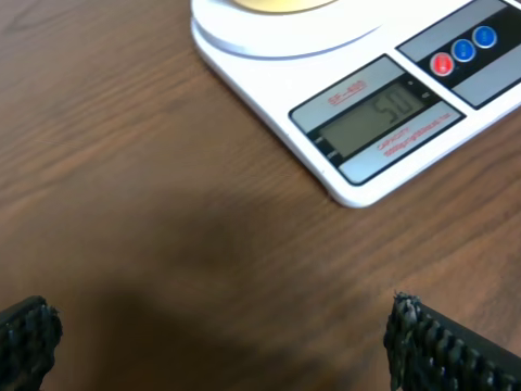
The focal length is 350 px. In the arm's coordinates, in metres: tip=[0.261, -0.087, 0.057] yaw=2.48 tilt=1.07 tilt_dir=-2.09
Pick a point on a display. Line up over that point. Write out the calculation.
Display: pixel (385, 109)
Where the gripper would land: (259, 361)
Error right in the image ≈ 0.073 m
Error up in the image ≈ 0.113 m
Image right, in the arm's axes = (cos(yaw), sin(yaw)) = (cos(2.48), sin(2.48)) = (-0.789, 0.614)
Image up, in the arm's axes = (-sin(yaw), cos(yaw)) = (-0.614, -0.789)
Move = error right × image right + error up × image up = 0.073 × (-0.789, 0.614) + 0.113 × (-0.614, -0.789) = (-0.127, -0.044) m
New position = tip + move = (0.261, -0.087) + (-0.127, -0.044) = (0.134, -0.131) m
Length of the move = √((-0.127)² + (-0.044)²) = 0.134 m
Lined up already (within 0.02 m)? 0.134 ≥ 0.02, so no
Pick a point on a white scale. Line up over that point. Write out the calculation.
White scale: pixel (376, 79)
Where the gripper would land: (259, 361)
Error right in the image ≈ 0.072 m
Error up in the image ≈ 0.134 m
Image right, in the arm's axes = (cos(yaw), sin(yaw)) = (cos(2.48), sin(2.48)) = (-0.789, 0.614)
Image up, in the arm's axes = (-sin(yaw), cos(yaw)) = (-0.614, -0.789)
Move = error right × image right + error up × image up = 0.072 × (-0.789, 0.614) + 0.134 × (-0.614, -0.789) = (-0.139, -0.062) m
New position = tip + move = (0.261, -0.087) + (-0.139, -0.062) = (0.122, -0.149) m
Length of the move = √((-0.139)² + (-0.062)²) = 0.152 m
Lined up already (within 0.02 m)? 0.152 ≥ 0.02, so no
